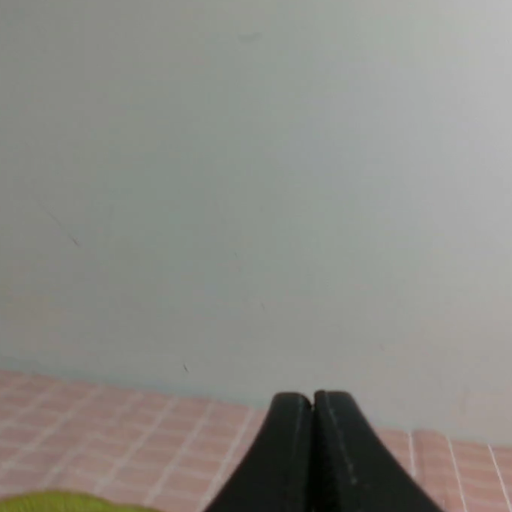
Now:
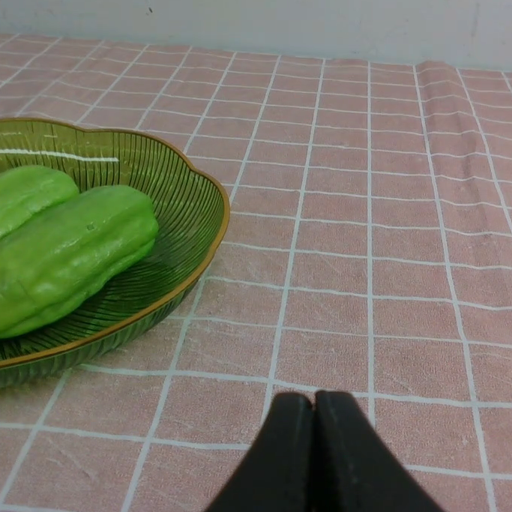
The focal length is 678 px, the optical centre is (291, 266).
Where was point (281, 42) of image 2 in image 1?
hidden
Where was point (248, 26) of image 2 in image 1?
[265, 387]
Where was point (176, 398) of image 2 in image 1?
out of view
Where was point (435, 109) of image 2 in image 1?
[427, 483]
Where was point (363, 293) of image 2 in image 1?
out of view
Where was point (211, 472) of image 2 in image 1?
out of view
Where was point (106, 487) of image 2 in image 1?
out of view
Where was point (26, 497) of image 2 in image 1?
out of view
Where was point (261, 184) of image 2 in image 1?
out of view
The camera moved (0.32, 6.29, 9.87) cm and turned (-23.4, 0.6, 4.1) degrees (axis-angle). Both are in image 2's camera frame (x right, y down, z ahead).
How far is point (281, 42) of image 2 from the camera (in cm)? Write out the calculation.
Same point in image 1: hidden, so can't triangulate
Estimated depth ≈ 73.0 cm
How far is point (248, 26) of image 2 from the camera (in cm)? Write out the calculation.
Same point in image 1: (265, 387)
Lens distortion: small
Corrected for the turn = (265, 387) rotated by (23.4, -0.6, -4.1) degrees = (256, 108)
Disparity in y = 108 - 26 = 82 px
Pixels from centre = 108 - 266 = -158 px
Depth = (focal length · move down - pixels from centre · move ahead) / disparity = (678 · 6.29 - (-158) · 9.87) / 82 = (4264.62 - (-1559.46)) / 82 = 5824.08 / 82 = 71.0 cm
